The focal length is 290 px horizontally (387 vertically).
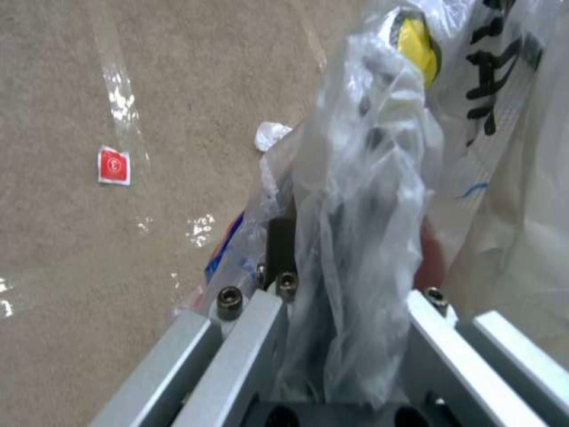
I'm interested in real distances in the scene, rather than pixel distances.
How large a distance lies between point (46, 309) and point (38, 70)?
307 millimetres

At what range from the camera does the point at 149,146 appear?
20.71 inches

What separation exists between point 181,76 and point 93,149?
0.689ft

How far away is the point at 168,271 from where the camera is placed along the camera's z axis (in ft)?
1.548

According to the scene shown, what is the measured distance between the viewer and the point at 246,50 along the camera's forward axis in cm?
71.6

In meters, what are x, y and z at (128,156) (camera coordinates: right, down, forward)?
(-0.274, -0.073, 0.503)

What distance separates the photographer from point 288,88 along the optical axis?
73.9cm

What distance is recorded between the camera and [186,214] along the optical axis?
0.516 meters

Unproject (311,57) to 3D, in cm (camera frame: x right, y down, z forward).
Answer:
(7.2, -33.0, 82.3)

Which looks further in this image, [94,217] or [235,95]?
[235,95]

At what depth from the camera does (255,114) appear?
2.174 ft

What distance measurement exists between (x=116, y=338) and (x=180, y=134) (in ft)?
0.959

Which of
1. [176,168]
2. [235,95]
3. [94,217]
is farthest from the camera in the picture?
[235,95]

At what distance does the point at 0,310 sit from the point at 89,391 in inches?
5.29

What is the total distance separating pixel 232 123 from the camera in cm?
62.7

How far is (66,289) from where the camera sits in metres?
0.405

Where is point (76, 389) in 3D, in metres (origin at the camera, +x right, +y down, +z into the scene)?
(-0.274, 0.173, 0.376)

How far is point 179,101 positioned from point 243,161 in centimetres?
15.5

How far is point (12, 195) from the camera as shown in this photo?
16.21 inches

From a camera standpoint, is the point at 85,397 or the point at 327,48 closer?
the point at 85,397

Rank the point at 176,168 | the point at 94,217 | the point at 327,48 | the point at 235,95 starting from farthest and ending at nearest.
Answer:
the point at 327,48 > the point at 235,95 > the point at 176,168 > the point at 94,217

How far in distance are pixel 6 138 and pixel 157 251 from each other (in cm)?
25.0

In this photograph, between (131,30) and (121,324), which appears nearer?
(121,324)
